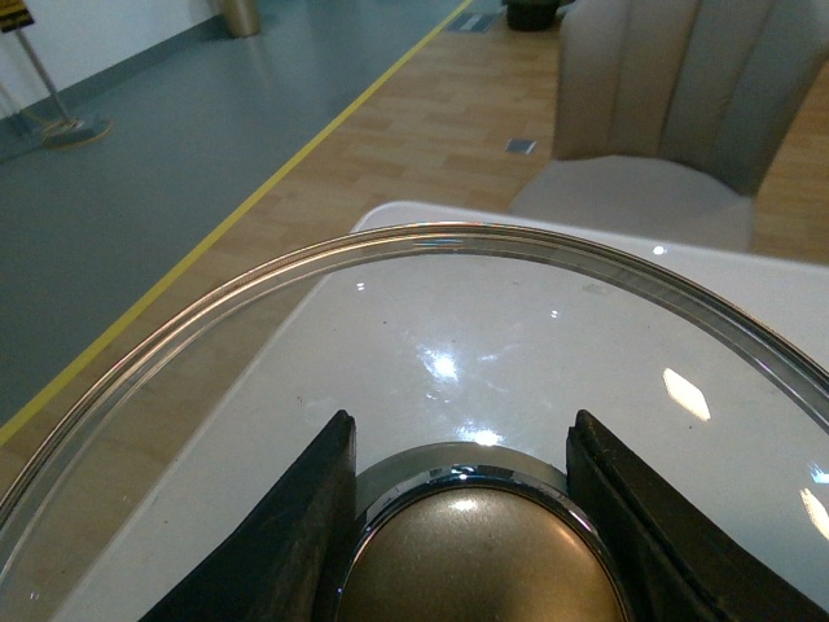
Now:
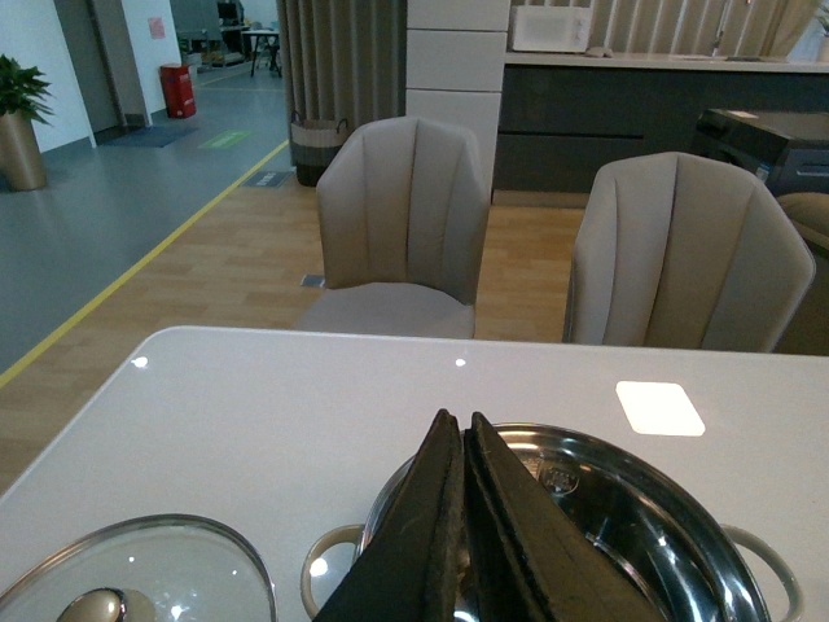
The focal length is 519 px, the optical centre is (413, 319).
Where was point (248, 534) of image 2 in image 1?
hidden
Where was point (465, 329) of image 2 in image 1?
[741, 232]
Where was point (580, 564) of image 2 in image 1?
on the gripper
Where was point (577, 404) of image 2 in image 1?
out of view
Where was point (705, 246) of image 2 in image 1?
out of view
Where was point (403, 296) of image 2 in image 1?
[652, 176]
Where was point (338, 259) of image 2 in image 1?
[575, 123]
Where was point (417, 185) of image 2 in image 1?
[707, 20]
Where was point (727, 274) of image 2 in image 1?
out of view
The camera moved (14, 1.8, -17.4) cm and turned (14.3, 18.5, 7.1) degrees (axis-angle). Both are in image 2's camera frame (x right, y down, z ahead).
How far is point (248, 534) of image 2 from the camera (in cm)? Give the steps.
Match in image 1: hidden, so can't triangulate
Depth ~ 48.9 cm
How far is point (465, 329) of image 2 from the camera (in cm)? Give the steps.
Match in image 1: (741, 232)
Lens distortion: small
Without the rotation = (741, 232) rotated by (-14.3, -18.5, -7.1) degrees = (534, 341)
Disparity in x = 534 - 465 = 69 px
Pixels from centre = 534 - 413 = 121 px
Depth = (focal length * move right - pixels from centre * move ahead) / disparity = (519 * 14 - 121 * (-17.4)) / 69 = (7266 - (-2105.4)) / 69 = 9371.4 / 69 = 135.8 cm
